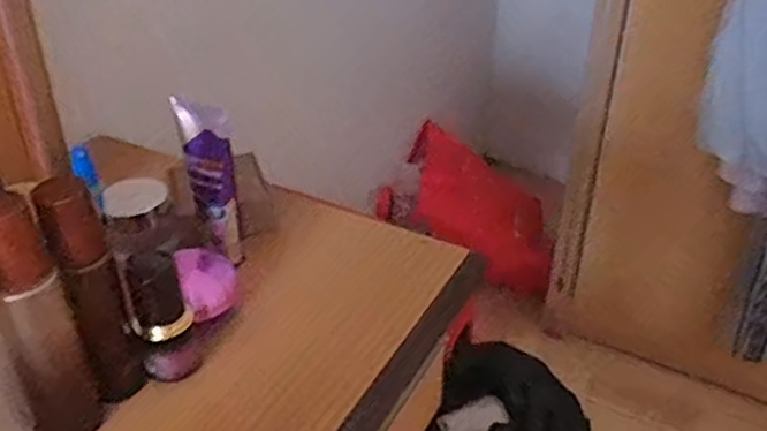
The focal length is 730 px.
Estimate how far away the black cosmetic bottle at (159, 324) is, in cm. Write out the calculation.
Edges: (138, 252), (179, 379)
Actual size ≈ 10.0 cm
Size in the image = √((179 − 138)² + (379 − 252)²) = 133 px
Depth = focal length × actual size / size in the image = 730 × 10.0 / 133 = 54.9 cm
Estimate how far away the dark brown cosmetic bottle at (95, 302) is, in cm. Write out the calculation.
Edges: (51, 177), (131, 395)
Actual size ≈ 15.9 cm
Size in the image = √((131 − 51)² + (395 − 177)²) = 232 px
Depth = focal length × actual size / size in the image = 730 × 15.9 / 232 = 50.0 cm
